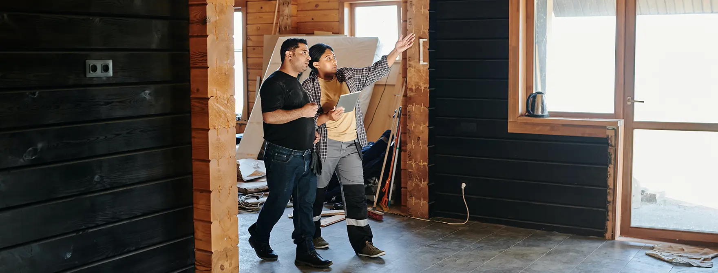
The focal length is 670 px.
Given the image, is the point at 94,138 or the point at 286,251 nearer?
the point at 94,138

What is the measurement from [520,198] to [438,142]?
0.79 meters

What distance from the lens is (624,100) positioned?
4738 mm

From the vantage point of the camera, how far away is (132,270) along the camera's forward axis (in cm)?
315

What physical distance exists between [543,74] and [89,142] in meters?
3.41

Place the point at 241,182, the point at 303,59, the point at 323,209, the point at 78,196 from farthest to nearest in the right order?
the point at 241,182 > the point at 323,209 > the point at 303,59 > the point at 78,196

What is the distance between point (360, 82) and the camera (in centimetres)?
435

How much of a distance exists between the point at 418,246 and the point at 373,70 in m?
1.26

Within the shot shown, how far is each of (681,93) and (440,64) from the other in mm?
1769

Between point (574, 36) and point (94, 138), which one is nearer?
point (94, 138)

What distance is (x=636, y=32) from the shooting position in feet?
15.3

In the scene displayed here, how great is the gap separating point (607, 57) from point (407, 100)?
5.15ft

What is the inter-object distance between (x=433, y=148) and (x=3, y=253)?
354 cm

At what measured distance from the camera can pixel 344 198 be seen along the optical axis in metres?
4.32

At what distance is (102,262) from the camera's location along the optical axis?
9.82 ft

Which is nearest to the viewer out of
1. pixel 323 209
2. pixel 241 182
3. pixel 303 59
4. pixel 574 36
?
pixel 303 59

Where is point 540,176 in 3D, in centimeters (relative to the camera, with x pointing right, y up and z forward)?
(138, -30, 507)

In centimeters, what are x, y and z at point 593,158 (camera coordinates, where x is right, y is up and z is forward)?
(170, -16, 484)

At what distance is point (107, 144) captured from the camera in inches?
116

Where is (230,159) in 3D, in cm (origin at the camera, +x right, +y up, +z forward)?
(-67, -12, 346)

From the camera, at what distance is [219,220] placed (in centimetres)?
344

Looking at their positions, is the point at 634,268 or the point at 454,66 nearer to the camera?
the point at 634,268

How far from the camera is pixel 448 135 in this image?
542 cm
